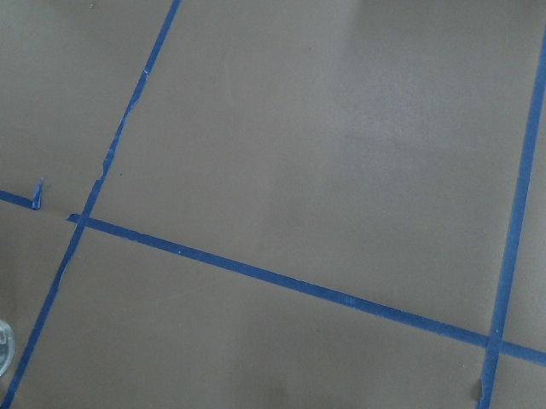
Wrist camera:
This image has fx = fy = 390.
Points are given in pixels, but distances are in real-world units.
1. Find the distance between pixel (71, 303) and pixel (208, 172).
7.4 in
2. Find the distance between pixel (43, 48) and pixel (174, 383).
16.5 in
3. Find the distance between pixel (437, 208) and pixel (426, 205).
0.4 in
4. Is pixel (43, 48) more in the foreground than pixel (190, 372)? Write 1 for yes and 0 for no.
0
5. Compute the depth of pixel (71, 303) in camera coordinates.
15.3 in
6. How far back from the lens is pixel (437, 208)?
14.2 in
